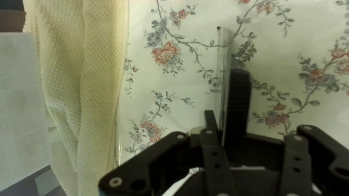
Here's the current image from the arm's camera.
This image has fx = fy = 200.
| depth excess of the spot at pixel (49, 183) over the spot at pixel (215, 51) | 25.0 cm |
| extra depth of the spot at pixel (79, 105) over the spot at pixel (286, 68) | 7.9 cm |
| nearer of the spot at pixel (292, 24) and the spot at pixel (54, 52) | the spot at pixel (292, 24) |
